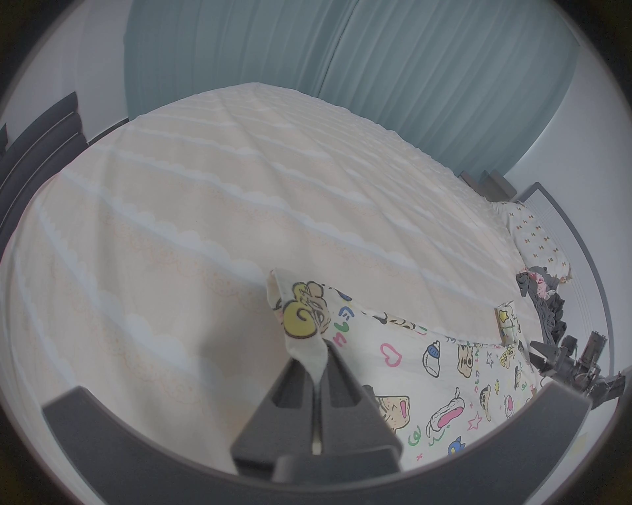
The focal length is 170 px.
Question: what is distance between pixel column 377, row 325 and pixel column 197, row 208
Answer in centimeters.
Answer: 18.6 cm

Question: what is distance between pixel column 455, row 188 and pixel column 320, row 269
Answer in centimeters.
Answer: 75.6 cm

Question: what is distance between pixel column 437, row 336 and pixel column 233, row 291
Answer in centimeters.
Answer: 18.3 cm

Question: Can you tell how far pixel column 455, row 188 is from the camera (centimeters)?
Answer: 55.0 cm

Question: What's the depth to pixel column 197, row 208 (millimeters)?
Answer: 139 mm

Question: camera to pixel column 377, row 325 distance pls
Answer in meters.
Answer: 0.120 m

